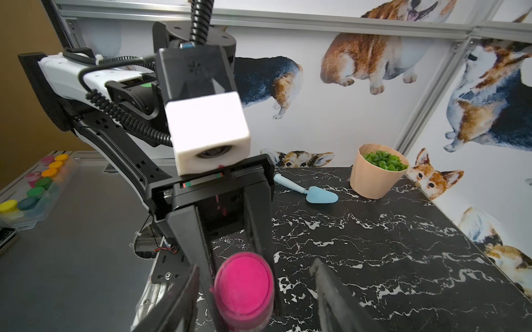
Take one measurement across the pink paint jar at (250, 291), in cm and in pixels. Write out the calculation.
Physical size: about 3.1 cm
Edges: (212, 291), (274, 291)
Apparent size = 274 - 212 = 62 px
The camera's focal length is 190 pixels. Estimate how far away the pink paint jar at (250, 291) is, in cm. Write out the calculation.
Distance = focal length * physical size / apparent size = 190 * 3.1 / 62 = 9.5 cm
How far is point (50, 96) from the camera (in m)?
0.29
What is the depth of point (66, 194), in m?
0.53
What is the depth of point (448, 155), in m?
0.57
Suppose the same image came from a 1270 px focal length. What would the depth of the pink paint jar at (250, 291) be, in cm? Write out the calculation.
Distance = focal length * physical size / apparent size = 1270 * 3.1 / 62 = 63.5 cm
